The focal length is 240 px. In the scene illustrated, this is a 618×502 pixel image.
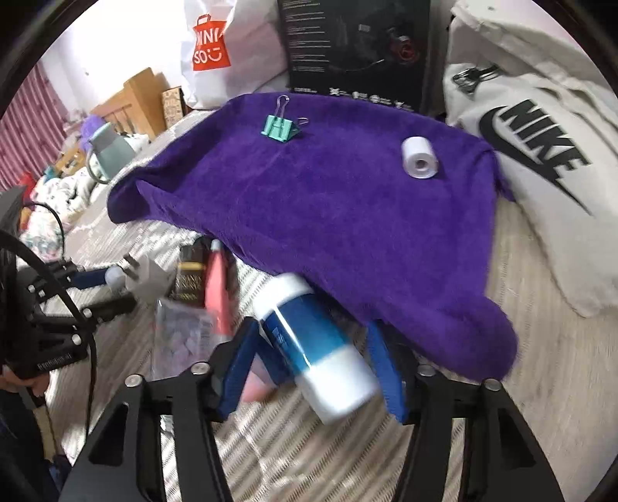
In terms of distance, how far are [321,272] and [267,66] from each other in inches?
13.99

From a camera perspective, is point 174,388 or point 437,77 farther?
point 437,77

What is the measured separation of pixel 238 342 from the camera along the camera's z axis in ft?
0.292

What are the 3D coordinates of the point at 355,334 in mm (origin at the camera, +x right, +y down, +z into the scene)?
(25, 43, 136)

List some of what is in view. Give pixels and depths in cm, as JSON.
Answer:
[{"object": "teal binder clip", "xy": [280, 128], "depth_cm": 23.3}, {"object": "white paper roll", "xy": [419, 158], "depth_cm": 17.4}, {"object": "blue-and-white bottle", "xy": [313, 348], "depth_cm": 9.7}, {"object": "purple towel", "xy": [328, 216], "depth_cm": 17.8}]

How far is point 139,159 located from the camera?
309 mm

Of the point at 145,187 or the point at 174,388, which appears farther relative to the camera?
the point at 145,187

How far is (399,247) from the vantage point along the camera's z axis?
158 mm

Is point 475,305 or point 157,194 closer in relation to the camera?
point 475,305

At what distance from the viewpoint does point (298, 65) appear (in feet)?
0.876

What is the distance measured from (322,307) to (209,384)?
66mm

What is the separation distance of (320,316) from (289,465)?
0.092 m

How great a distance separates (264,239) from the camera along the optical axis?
0.428ft

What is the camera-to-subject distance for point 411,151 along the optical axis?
17.5cm

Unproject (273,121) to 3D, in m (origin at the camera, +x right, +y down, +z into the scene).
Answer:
(-0.047, -0.163, 0.236)

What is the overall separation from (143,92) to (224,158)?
0.732 metres

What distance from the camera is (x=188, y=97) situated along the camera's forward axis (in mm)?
334

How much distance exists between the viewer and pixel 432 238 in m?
0.158
